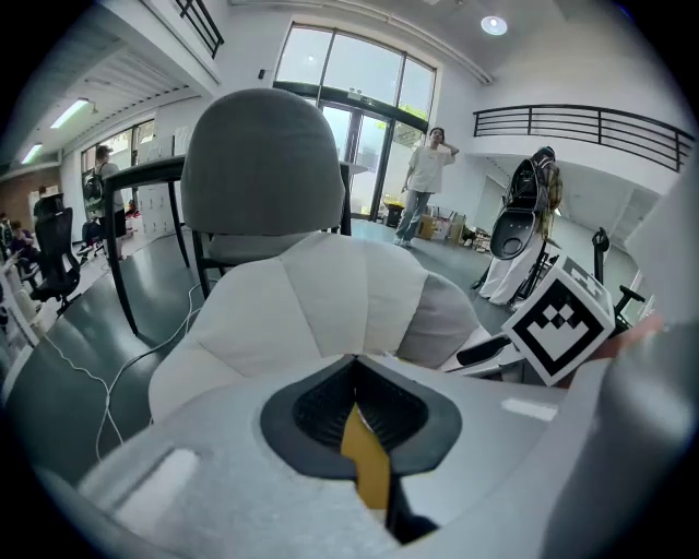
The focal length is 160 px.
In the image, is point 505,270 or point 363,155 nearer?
point 505,270

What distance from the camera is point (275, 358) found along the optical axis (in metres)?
0.30

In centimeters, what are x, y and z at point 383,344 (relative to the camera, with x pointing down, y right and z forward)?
(20.8, 10.1, 48.0)

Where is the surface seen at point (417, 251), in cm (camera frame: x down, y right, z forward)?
(-36.9, 98.0, 231.1)

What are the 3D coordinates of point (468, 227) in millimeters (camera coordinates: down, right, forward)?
(-1430, 3401, 4117)

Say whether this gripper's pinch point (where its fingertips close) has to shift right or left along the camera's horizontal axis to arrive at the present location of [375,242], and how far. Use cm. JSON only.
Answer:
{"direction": "right", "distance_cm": 6.9}

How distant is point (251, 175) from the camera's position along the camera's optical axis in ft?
0.81

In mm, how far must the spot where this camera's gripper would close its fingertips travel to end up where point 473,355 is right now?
188

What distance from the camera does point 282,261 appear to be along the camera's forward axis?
0.39 meters

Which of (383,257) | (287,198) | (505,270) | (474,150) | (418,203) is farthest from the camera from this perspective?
(474,150)

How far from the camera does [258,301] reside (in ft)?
1.03

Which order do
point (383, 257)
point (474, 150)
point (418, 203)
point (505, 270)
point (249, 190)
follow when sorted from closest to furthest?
point (249, 190)
point (383, 257)
point (505, 270)
point (418, 203)
point (474, 150)

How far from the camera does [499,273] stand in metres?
1.15

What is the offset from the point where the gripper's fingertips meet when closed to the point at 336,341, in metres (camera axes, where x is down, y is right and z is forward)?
(0.117, -0.045, 0.308)

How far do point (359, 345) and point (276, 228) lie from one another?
38.1 cm

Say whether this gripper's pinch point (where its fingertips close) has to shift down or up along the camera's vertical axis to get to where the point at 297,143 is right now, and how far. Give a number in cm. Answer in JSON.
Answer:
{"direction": "up", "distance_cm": 29.1}

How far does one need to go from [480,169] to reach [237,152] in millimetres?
5483

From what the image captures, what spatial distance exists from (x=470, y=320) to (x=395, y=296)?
28.1cm

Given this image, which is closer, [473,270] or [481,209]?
[473,270]

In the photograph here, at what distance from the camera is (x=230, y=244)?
16.44 inches

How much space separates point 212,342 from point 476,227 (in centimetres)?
591.6

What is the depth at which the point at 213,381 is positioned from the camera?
19.6 centimetres

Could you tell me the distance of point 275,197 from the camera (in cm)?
29.5

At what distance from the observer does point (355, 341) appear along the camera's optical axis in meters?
0.45

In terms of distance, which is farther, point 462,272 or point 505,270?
point 462,272

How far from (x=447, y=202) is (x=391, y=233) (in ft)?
6.56

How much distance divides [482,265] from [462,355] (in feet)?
10.05
